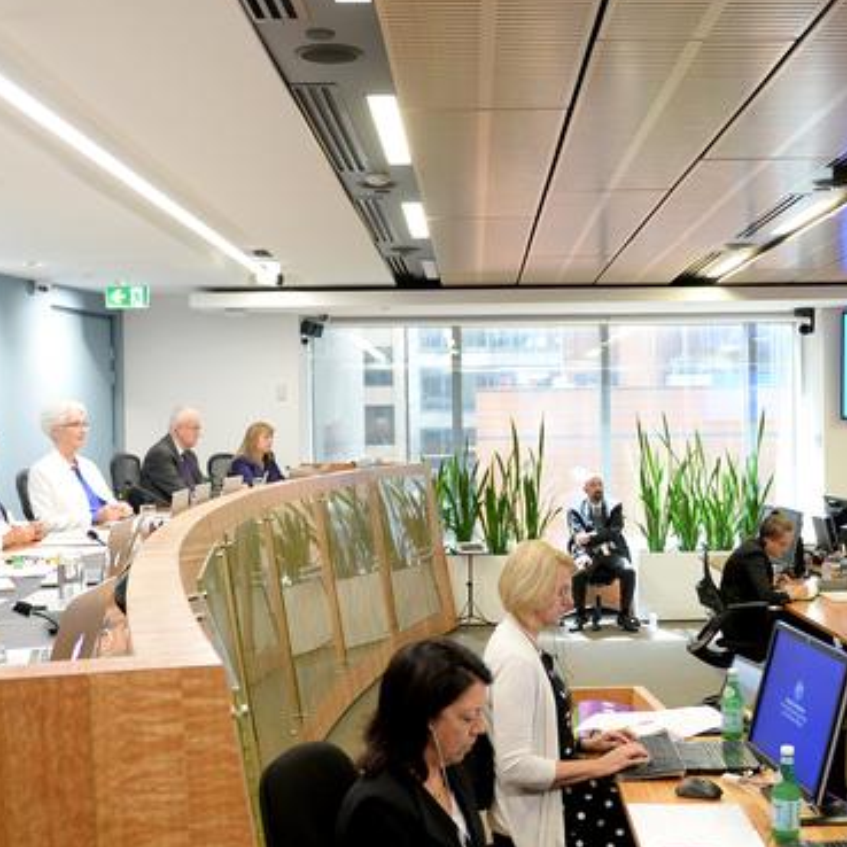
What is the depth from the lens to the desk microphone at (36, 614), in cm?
400.0
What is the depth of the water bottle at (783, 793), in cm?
296.9
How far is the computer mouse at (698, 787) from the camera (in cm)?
336.6
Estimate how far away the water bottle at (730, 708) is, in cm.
381.4
